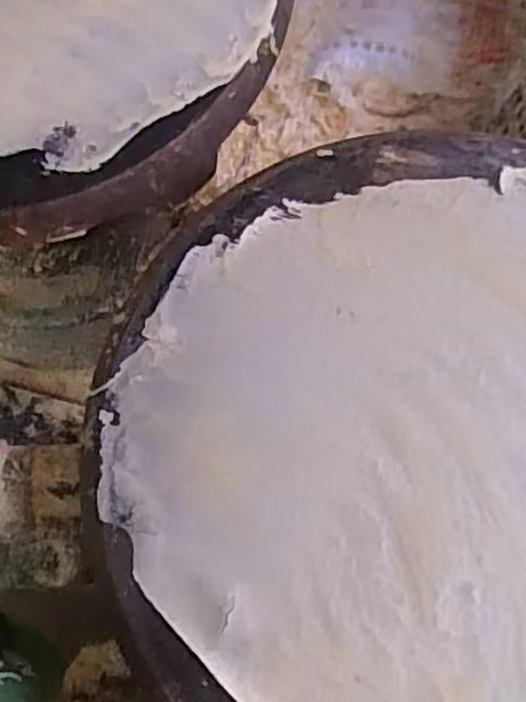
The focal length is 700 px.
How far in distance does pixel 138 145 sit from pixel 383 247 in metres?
0.25

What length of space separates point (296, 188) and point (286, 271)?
0.290 ft

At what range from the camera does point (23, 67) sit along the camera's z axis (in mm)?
684

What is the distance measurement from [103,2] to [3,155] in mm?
202

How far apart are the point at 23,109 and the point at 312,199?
0.30 m

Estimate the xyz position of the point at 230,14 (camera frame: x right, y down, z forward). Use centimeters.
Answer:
(-4.1, -35.0, 76.0)

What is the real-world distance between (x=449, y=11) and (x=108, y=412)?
1443 mm

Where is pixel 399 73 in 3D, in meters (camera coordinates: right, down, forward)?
(0.279, -0.605, 1.665)

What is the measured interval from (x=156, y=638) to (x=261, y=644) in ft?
0.28

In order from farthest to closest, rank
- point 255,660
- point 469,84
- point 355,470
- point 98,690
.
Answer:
point 469,84, point 98,690, point 355,470, point 255,660

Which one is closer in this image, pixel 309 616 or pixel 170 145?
pixel 309 616

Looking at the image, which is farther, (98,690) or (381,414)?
(98,690)

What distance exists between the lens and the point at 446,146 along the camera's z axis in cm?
72.7

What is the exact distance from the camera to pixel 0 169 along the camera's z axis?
654mm

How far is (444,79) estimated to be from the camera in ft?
5.55

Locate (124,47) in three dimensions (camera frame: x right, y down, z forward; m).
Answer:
(-0.146, -0.309, 0.721)

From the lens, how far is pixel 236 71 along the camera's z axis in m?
0.73

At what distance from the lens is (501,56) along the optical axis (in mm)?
1689

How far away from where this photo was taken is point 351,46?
166.4 cm

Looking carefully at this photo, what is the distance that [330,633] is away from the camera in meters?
0.57

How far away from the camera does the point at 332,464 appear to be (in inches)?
24.27

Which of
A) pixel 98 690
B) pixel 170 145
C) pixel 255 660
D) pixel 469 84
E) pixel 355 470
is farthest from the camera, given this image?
pixel 469 84

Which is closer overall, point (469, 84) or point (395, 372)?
point (395, 372)
